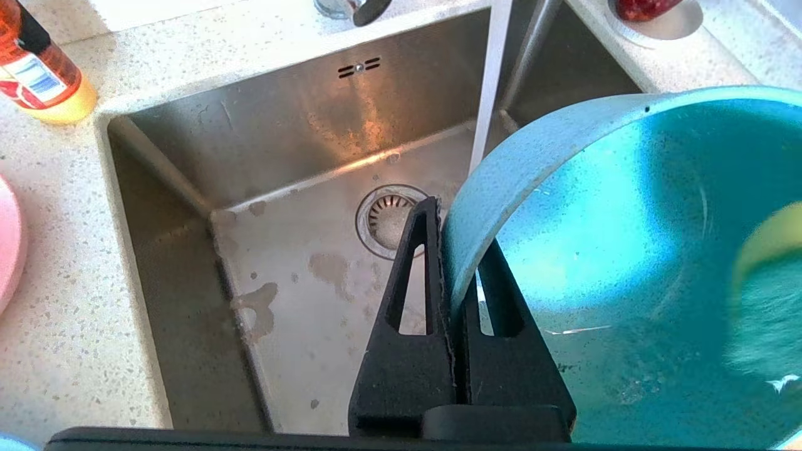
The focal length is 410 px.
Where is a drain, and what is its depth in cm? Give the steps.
Pixel: (388, 202)
Endpoints: (367, 248), (401, 185)
Apparent span = √((401 − 367)² + (248 − 185)²) = 72 px
Physical span ≈ 10.5 cm
Distance from the camera = focal length × physical span / apparent span = 410 × 10.5 / 72 = 59.8 cm
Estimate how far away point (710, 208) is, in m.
0.136
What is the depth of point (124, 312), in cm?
28.9
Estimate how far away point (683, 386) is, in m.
0.136
